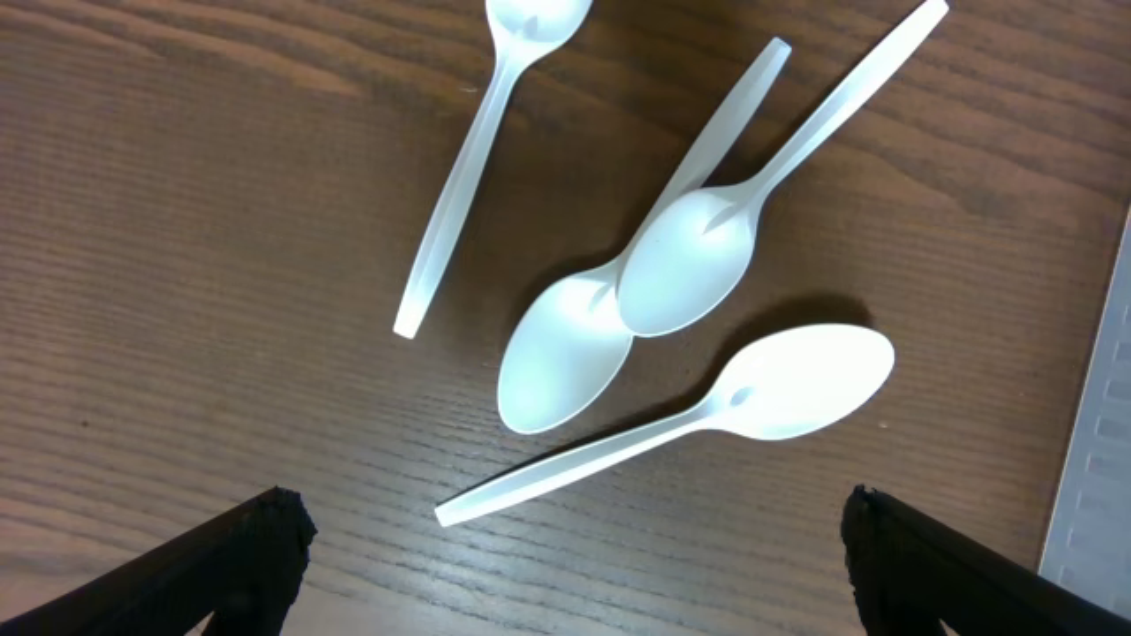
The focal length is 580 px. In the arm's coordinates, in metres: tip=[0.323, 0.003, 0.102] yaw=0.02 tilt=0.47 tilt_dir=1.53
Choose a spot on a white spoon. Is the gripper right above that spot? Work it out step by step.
White spoon: at (803, 377)
Where the gripper would land: (558, 423)
Gap right in the image ~ 0.083 m
Gap up in the image ~ 0.016 m
Image right, in the arm's axes = (cos(yaw), sin(yaw)) = (cos(0.02), sin(0.02)) = (1.000, 0.020)
Image up, in the arm's axes = (-sin(yaw), cos(yaw)) = (-0.020, 1.000)
Move = gap right * image right + gap up * image up = 0.083 * (1.000, 0.020) + 0.016 * (-0.020, 1.000) = (0.083, 0.018) m
Goal = tip + move = (0.323, 0.003) + (0.083, 0.018) = (0.406, 0.021) m
Distance to move = sqrt(0.083**2 + 0.018**2) = 0.085 m
Lined up (within 0.02 m)? 0.085 >= 0.02, so no
